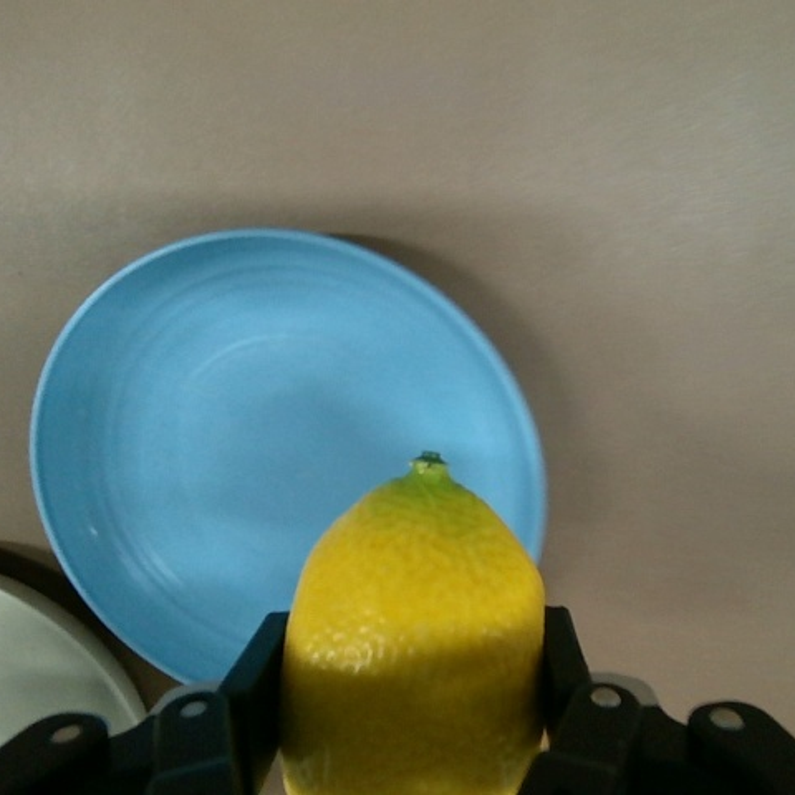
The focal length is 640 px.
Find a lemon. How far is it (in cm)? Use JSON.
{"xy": [416, 628], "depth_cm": 11.9}
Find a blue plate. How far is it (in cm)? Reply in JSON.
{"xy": [250, 376], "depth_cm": 25.1}
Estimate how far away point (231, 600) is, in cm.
27.5
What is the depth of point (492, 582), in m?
0.128
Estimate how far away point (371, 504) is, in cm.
14.3
